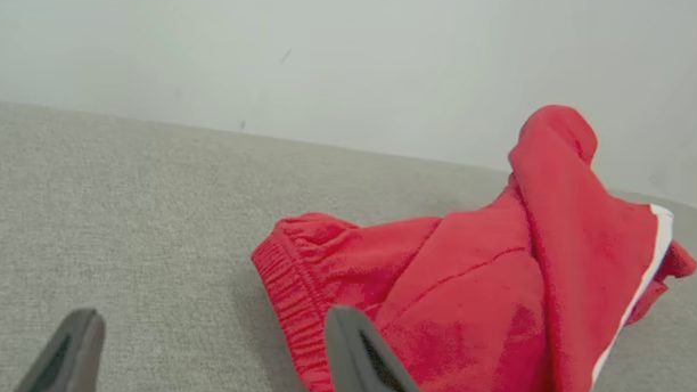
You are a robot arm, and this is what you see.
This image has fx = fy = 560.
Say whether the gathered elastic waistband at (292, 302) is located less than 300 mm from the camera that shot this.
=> Yes.
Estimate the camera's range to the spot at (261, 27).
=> 645 mm.
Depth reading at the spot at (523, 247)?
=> 226 mm.
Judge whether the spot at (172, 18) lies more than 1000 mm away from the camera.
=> No.
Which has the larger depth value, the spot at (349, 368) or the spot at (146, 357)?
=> The spot at (146, 357).
